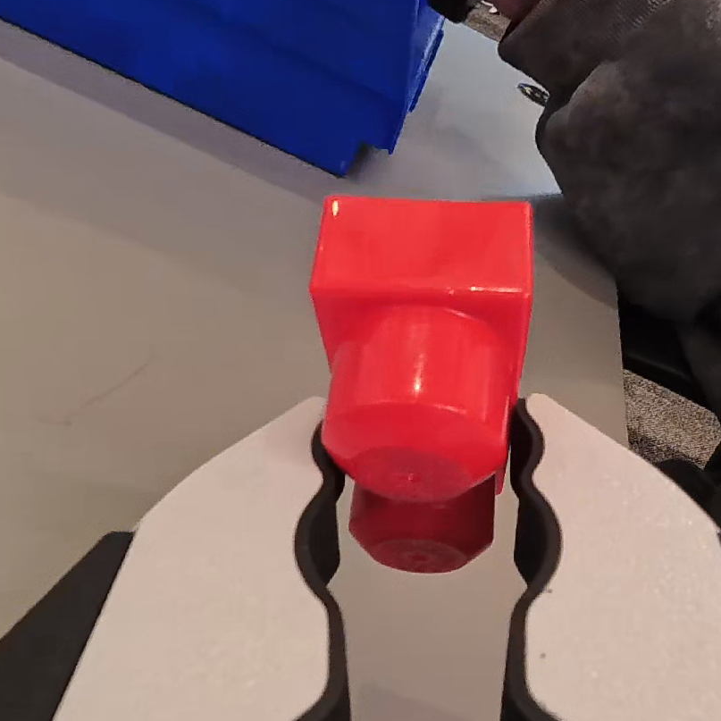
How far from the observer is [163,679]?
0.235 feet

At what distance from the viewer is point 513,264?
0.10 metres

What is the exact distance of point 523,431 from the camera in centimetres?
11.6

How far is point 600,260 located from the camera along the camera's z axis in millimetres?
435

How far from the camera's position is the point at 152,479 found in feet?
0.75

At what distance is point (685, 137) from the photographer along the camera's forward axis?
0.37 metres

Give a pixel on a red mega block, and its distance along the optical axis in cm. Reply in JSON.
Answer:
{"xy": [422, 288], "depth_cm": 10.2}

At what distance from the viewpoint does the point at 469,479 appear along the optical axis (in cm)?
10.2
